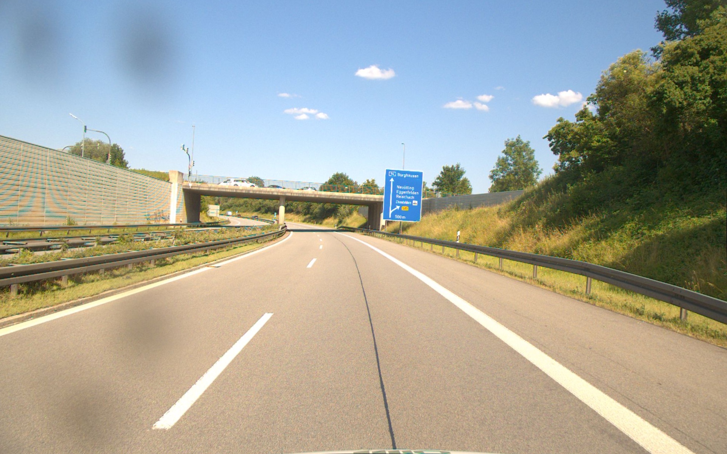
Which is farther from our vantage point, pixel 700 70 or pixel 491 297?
pixel 700 70

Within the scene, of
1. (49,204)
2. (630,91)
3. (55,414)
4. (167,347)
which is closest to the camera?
(55,414)

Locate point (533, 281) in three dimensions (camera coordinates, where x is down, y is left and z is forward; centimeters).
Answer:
(151, -446, 1663)

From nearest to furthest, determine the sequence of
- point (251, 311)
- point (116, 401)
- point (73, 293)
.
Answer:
point (116, 401) < point (251, 311) < point (73, 293)

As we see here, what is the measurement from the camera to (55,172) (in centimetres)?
4743

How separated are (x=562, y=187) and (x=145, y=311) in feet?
97.7

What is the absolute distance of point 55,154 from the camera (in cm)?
4740

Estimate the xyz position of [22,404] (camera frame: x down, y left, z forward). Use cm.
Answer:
(151, 304, 535)

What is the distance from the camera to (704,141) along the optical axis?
2276 cm

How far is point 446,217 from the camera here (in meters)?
62.2

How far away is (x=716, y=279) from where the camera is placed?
1465 cm

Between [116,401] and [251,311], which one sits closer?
[116,401]

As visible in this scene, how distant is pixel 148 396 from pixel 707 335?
24.5 ft

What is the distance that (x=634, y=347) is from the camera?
773 cm

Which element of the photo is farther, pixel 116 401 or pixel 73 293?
pixel 73 293

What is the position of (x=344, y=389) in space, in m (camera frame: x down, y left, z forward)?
(1.49, 0.24, 5.76)

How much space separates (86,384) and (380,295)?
8008mm

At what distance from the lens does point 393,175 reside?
75.7m

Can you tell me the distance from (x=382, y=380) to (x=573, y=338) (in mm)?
3510

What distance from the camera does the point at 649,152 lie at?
2864 cm

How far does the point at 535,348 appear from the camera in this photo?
7.68 metres

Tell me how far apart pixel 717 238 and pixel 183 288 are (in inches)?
555

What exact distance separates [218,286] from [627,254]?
1299 cm
